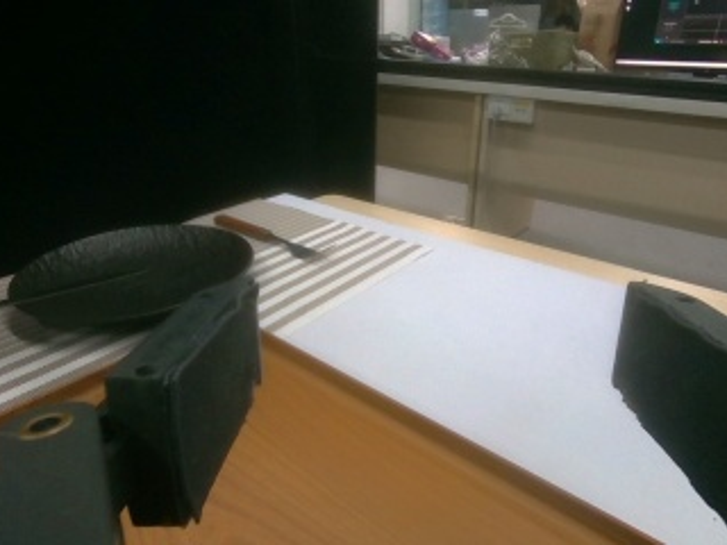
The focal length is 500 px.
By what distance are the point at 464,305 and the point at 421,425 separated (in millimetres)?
170

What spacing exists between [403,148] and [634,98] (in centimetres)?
63.8

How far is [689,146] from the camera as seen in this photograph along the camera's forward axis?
3.213ft

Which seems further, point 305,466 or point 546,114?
point 546,114

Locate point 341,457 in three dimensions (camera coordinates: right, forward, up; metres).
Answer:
(-0.012, 0.292, -0.109)

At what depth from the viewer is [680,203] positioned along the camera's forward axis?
1.035m

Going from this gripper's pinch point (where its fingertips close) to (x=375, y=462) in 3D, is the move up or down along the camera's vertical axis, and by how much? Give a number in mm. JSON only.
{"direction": "down", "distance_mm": 105}

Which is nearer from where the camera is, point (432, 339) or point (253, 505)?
point (253, 505)

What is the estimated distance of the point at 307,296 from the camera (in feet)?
1.552

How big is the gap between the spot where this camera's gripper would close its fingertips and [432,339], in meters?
0.302

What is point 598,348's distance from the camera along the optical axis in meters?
0.395

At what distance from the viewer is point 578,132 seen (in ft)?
3.644

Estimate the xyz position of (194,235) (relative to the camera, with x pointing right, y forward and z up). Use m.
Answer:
(-0.175, 0.524, 0.039)

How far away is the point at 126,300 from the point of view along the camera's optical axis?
17.71 inches

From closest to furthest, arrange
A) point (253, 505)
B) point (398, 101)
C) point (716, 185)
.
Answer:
point (253, 505), point (716, 185), point (398, 101)

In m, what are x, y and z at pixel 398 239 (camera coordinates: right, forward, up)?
(0.044, 0.605, 0.040)

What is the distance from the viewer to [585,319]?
436 millimetres

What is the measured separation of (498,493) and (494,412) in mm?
69

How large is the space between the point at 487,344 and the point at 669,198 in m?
0.889

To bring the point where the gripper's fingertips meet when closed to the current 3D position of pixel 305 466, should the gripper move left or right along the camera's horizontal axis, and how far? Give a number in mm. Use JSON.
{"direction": "left", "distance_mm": 48}

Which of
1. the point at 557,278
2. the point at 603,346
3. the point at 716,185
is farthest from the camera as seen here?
the point at 716,185

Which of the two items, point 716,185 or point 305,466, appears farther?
point 716,185

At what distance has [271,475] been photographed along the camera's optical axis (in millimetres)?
280

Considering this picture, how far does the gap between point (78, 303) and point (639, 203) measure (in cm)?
110.5

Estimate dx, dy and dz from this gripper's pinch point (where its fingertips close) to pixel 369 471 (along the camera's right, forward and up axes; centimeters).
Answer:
(-1.2, 17.1, -10.7)

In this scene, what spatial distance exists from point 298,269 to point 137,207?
1.264ft

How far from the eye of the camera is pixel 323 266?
533 mm
